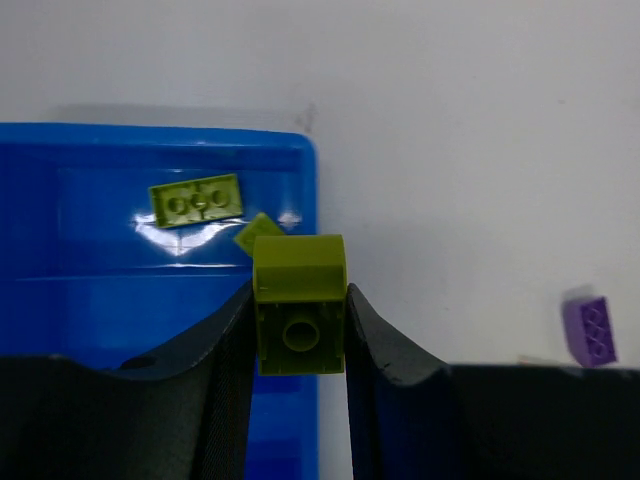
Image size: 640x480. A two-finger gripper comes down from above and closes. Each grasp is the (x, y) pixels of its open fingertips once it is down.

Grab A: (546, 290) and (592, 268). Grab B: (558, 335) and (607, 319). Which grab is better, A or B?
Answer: B

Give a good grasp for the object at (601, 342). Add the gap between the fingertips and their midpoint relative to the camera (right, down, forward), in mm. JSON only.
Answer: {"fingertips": [[572, 289], [589, 365]], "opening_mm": 76, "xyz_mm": [248, 80, 366]}

